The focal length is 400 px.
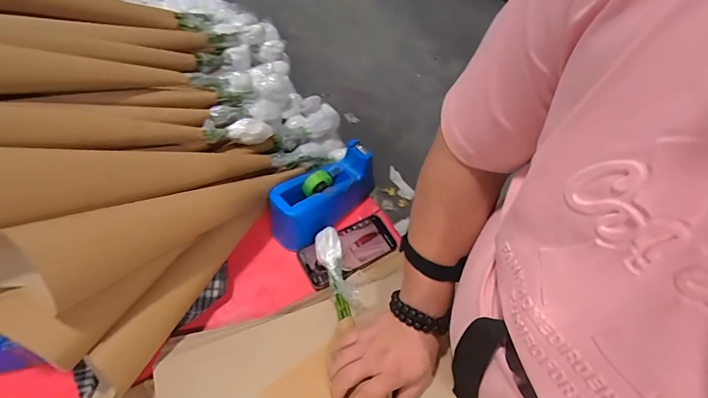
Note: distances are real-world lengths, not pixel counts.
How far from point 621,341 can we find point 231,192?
0.500 m

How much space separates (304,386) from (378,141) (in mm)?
1517

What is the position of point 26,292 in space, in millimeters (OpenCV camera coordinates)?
(-370, 105, 452)

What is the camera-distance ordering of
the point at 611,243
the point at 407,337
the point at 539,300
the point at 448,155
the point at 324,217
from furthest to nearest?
the point at 324,217
the point at 407,337
the point at 448,155
the point at 539,300
the point at 611,243

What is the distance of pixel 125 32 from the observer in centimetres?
73.5

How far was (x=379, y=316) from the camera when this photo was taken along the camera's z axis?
0.526 m

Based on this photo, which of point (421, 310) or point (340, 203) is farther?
point (340, 203)

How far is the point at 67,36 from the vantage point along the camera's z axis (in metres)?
0.641

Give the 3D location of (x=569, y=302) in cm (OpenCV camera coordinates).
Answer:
(13.6, 6.5, 25.3)

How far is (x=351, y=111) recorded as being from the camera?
2.049 meters

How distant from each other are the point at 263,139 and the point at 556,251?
1.742 feet

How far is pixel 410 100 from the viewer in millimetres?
2177

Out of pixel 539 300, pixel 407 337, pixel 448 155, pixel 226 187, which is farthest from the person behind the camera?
pixel 226 187

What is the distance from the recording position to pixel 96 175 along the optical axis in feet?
1.607

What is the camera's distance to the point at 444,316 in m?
0.494

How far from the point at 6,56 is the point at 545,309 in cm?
68.2

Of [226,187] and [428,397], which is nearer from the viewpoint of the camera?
[428,397]

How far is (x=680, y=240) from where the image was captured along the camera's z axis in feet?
0.640

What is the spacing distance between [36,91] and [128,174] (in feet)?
0.610

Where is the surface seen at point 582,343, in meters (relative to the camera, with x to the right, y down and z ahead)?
(0.145, 0.092, 0.254)

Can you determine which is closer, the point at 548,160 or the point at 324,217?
the point at 548,160

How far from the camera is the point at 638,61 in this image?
0.196 m

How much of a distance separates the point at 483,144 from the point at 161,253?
0.407 meters
